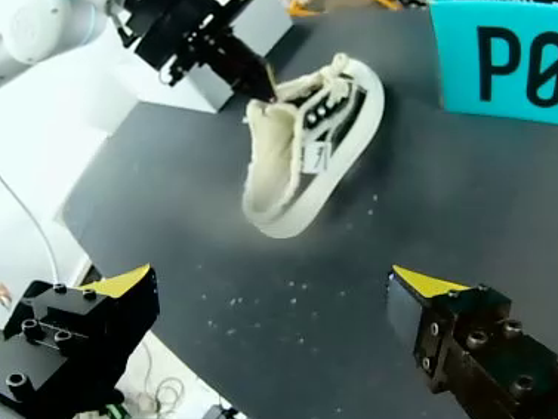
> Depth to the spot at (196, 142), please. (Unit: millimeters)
547 millimeters from the camera.
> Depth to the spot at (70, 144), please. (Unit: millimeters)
1345 millimeters from the camera.
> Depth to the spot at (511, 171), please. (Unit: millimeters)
266 millimeters from the camera.
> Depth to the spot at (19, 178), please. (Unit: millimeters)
1171 millimeters from the camera.
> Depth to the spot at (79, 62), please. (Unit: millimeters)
1229 millimeters from the camera.
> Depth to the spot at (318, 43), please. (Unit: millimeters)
535 millimeters from the camera.
